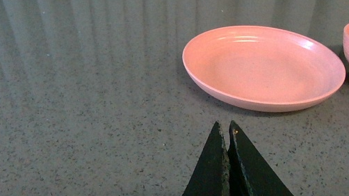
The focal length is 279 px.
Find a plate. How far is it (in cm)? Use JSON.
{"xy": [264, 67], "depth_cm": 36.5}
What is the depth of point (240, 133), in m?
0.09
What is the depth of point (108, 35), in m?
0.47
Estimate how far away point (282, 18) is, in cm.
55.2
